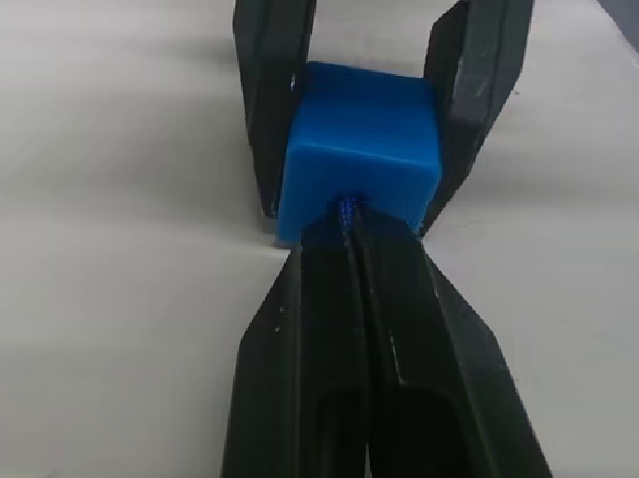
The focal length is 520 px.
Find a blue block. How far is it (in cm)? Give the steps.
Pixel: (360, 149)
Endpoints: (286, 150), (441, 171)
Apparent span = √((441 − 286)² + (171 − 150)²) = 156 px
Actual span ≈ 2.8 cm
Distance from the camera = focal length × actual span / apparent span = 520 × 2.8 / 156 = 9.3 cm
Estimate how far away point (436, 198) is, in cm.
10.5
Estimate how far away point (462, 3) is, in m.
0.102
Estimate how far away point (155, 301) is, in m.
0.102
